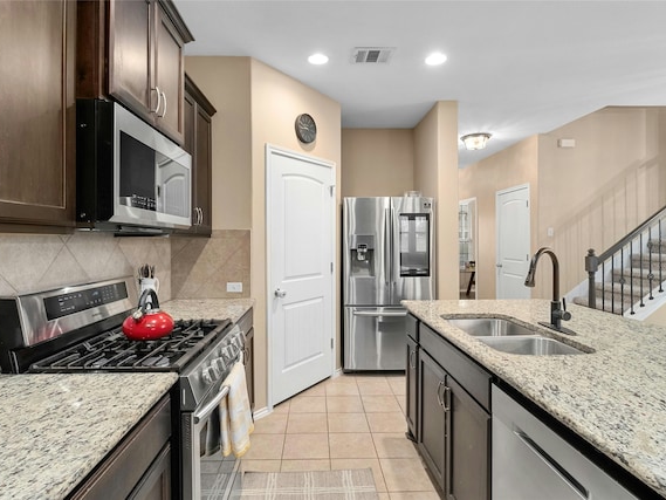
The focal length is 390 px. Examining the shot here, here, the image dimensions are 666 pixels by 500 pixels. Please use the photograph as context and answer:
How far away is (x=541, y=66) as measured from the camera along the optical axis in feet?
10.5

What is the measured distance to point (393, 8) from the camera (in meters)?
2.37

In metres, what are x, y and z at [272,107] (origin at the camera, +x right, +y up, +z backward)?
(-0.49, 1.15, -3.11)

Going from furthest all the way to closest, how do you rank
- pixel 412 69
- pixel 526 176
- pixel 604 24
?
pixel 526 176, pixel 412 69, pixel 604 24

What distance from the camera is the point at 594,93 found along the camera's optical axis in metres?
3.80

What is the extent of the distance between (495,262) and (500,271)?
0.19 m

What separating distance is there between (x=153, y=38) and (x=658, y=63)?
3744 mm

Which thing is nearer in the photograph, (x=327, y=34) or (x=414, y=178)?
(x=327, y=34)

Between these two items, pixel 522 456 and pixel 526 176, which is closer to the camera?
pixel 522 456

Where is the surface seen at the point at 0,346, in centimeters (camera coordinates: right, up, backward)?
(-111, -32, -125)

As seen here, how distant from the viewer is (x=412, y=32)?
104 inches

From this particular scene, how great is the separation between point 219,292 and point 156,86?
1.56 m

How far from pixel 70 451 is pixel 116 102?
1.13 m

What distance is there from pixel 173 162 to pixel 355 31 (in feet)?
5.16

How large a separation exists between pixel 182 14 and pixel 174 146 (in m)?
1.09

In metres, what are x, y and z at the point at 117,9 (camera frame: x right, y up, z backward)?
(-0.78, 0.87, -1.38)

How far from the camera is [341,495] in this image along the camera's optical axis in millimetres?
2025

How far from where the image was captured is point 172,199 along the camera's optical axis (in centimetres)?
188

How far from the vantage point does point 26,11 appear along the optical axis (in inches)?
41.3

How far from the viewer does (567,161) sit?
524cm

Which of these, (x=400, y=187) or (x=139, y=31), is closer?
(x=139, y=31)

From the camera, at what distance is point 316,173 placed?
3.52 m

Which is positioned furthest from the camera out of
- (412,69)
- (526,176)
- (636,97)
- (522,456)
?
(526,176)
